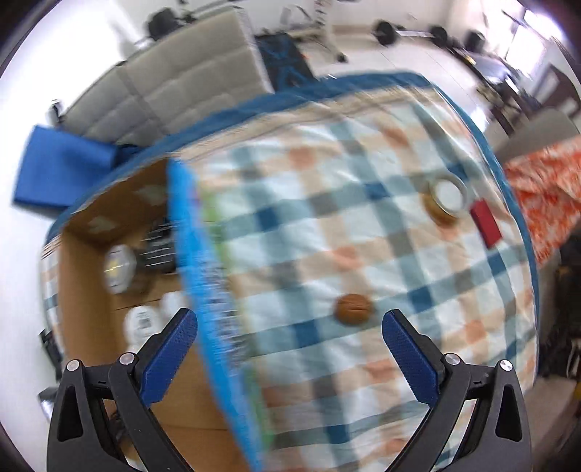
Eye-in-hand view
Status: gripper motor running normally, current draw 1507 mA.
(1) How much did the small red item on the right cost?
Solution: Can't tell from the photo.
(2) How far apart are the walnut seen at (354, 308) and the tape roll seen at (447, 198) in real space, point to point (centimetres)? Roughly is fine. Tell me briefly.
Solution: That's roughly 19 centimetres.
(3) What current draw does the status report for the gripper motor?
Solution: The reported current draw is 1507 mA.
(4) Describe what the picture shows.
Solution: A gripper's two fingers reach over a bed with a checked sheet, where a small round brown object, a roll of tape and a small red item lie near a box holding assorted things.
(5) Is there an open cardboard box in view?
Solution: Yes, there is an open cardboard box on the left.
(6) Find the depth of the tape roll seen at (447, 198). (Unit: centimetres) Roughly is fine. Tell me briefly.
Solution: Maybe 24 centimetres.
